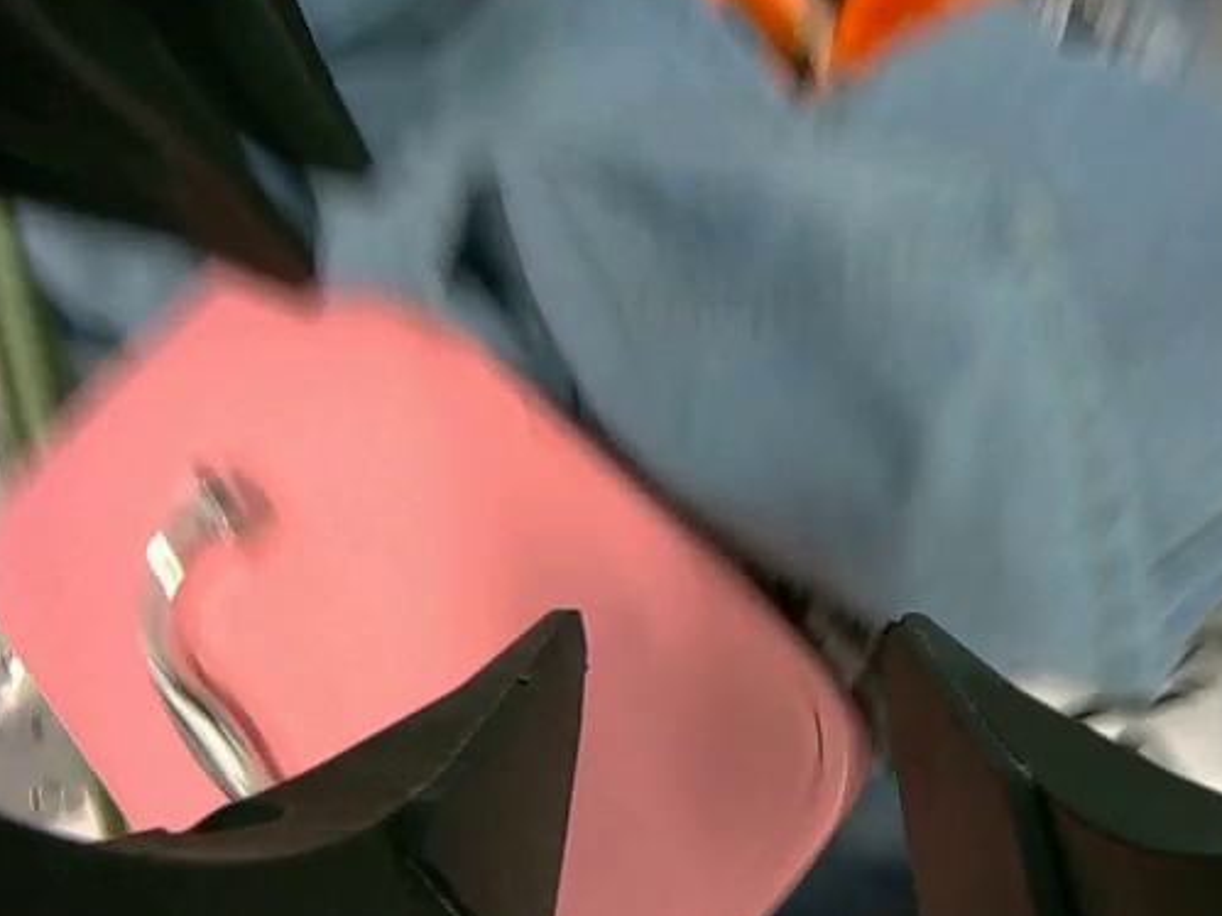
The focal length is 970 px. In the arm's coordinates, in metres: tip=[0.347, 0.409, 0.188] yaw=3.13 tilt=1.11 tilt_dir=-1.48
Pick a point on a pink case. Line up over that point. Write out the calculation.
Pink case: at (444, 527)
Going straight down, the gripper lands at: (778, 651)
Error right in the picture ≈ -0.069 m
Error up in the picture ≈ 0.027 m
Picture right, in the arm's axes = (cos(yaw), sin(yaw)) = (cos(3.13), sin(3.13)) = (-1.000, 0.012)
Picture up, in the arm's axes = (-sin(yaw), cos(yaw)) = (-0.012, -1.000)
Move = error right × picture right + error up × picture up = -0.069 × (-1.000, 0.012) + 0.027 × (-0.012, -1.000) = (0.069, -0.028) m
Target = tip + move = (0.347, 0.409) + (0.069, -0.028) = (0.416, 0.381) m
Distance to move = √(0.069² + (-0.028)²) = 0.074 m
Lined up to begin with (within 0.02 m)? 0.074 ≥ 0.02, so no
